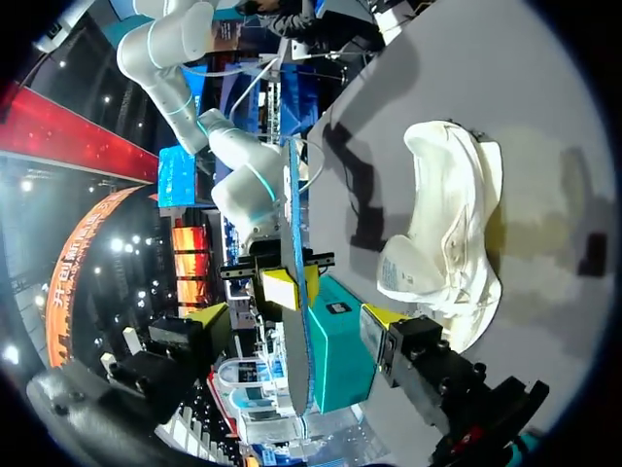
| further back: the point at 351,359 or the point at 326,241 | point at 326,241 |
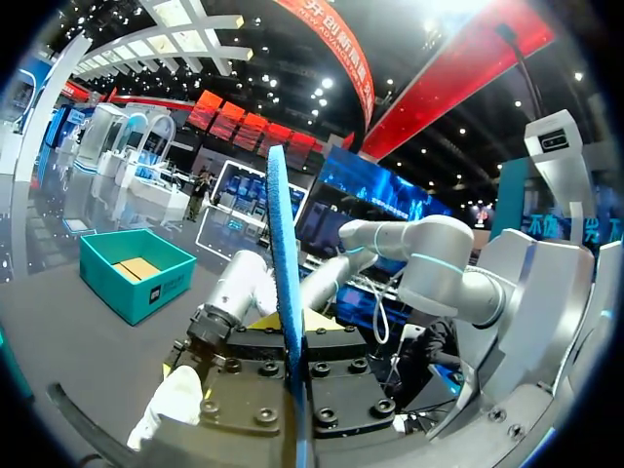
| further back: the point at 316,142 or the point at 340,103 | point at 316,142 |
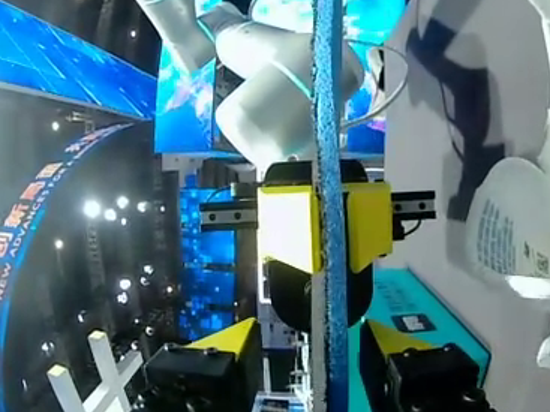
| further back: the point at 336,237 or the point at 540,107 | point at 540,107 |
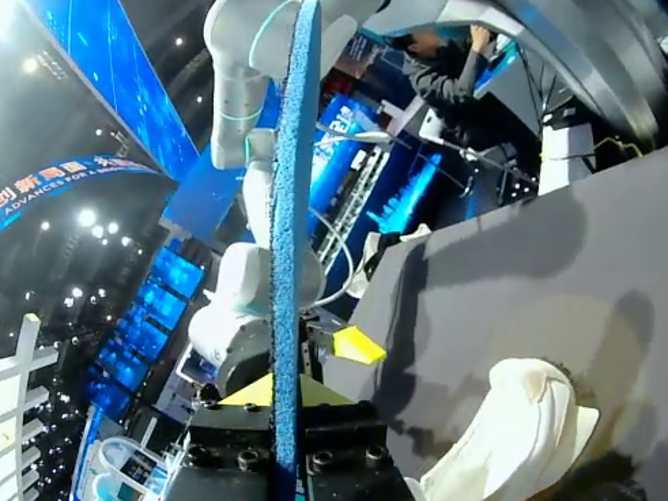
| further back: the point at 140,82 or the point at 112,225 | point at 112,225 |
